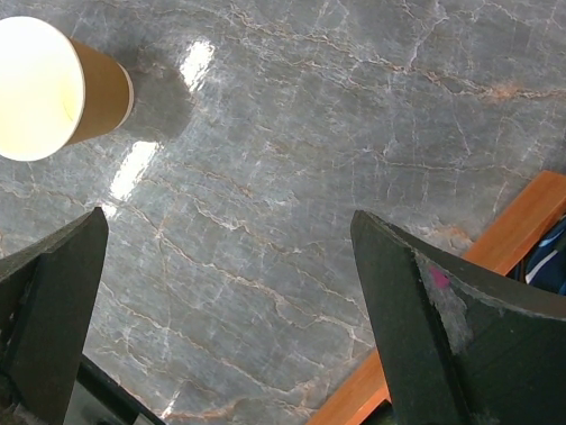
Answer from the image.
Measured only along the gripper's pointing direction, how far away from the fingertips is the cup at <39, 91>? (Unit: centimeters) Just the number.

14.3

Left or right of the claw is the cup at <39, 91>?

left

